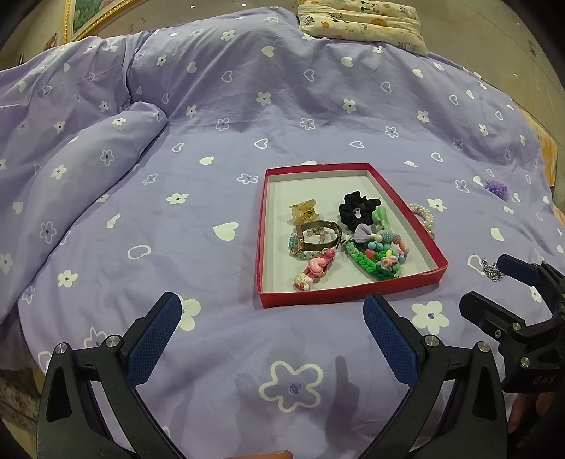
Question: How far from the camera would you say pixel [442, 162] is? Answer in centimetres. Format: JSON
Answer: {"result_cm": 45}

Question: Pick the farther one: pixel [350, 170] or pixel [95, 255]. Format: JSON
Answer: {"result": "pixel [350, 170]"}

Question: What distance is pixel [178, 263] from the camera at? Answer in centimetres. Format: JSON
Answer: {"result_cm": 25}

Question: What's the z-distance of pixel [265, 198] from the camera? Answer in centimetres. Format: JSON
Answer: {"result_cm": 35}

Question: Need depth of pixel [260, 360] from the camera. Answer in centimetres. Format: JSON
Answer: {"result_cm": 13}

Question: From this vantage point, how far off is pixel [429, 331]? Answer in centimetres. Format: JSON
Answer: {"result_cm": 14}

Question: how far between pixel [265, 198] and pixel [350, 170]
Answer in centimetres. Format: JSON
Answer: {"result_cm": 19}

